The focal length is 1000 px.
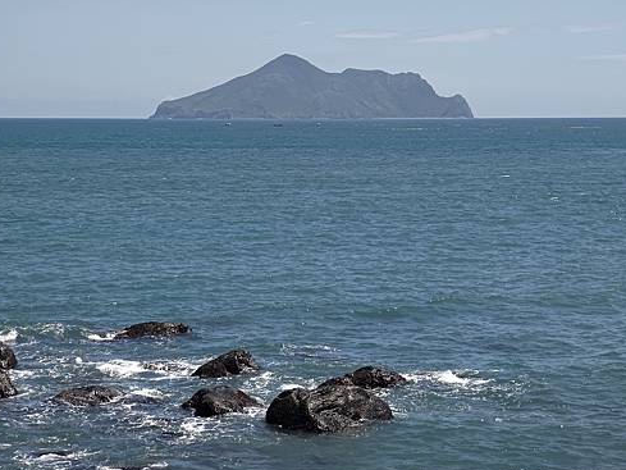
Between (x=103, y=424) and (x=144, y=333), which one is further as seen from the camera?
(x=144, y=333)

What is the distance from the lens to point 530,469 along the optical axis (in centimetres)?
3674

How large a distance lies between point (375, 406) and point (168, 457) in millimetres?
9169

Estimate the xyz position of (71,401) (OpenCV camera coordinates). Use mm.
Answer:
(-10528, 7242, 43443)

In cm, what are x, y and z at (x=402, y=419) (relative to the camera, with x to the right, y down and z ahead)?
(374, 769, 4168)

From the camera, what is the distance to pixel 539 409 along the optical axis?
4332 cm

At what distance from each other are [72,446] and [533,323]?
2999 centimetres

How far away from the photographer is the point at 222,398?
42586 mm

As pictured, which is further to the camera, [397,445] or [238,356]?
[238,356]

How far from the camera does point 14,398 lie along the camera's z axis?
4440cm

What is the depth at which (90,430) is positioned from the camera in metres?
40.1

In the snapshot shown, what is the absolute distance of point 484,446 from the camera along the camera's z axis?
38917 mm

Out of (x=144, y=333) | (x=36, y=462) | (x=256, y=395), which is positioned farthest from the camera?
(x=144, y=333)

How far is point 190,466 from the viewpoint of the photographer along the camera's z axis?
3645 cm

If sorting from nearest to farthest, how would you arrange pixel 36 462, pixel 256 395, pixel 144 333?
pixel 36 462 → pixel 256 395 → pixel 144 333

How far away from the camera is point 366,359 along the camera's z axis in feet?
166

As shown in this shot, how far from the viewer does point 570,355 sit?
51349mm

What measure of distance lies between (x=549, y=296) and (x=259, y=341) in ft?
69.9

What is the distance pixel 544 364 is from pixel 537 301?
14607mm

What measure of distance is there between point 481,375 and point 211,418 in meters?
13.9

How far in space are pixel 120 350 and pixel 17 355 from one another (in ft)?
17.4

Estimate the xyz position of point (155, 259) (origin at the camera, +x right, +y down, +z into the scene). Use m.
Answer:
(-12.52, 1.94, 79.24)

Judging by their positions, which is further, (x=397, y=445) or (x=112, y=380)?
(x=112, y=380)
